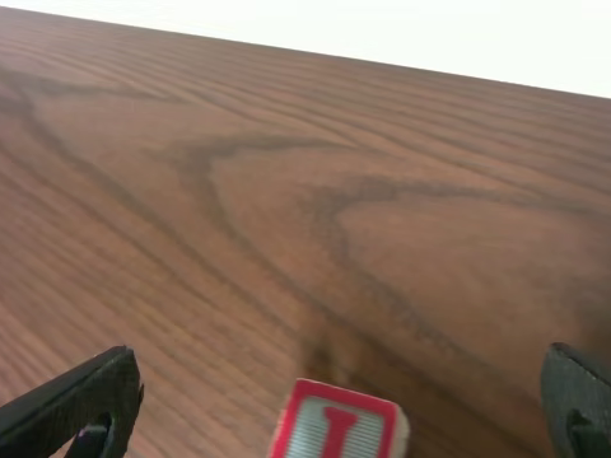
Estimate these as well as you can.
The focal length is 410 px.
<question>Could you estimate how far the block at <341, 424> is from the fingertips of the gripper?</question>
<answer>0.016 m.</answer>
